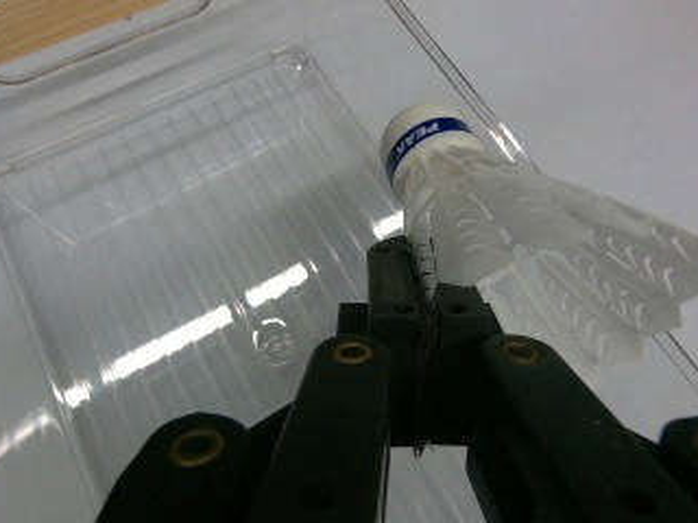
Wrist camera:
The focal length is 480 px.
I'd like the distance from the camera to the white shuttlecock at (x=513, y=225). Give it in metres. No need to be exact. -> Roughly 0.09 metres from the viewpoint.
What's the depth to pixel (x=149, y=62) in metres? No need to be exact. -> Looks like 0.22 metres.
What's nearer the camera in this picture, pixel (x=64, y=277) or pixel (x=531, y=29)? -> Pixel (x=64, y=277) is nearer the lens.
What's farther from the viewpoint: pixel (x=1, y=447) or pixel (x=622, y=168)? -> I'd go with pixel (x=622, y=168).
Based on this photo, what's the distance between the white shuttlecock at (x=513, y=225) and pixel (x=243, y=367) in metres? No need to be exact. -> Roughly 0.12 metres in a straight line.
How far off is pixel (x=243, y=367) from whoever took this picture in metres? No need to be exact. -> It's roughly 0.17 metres from the lens.
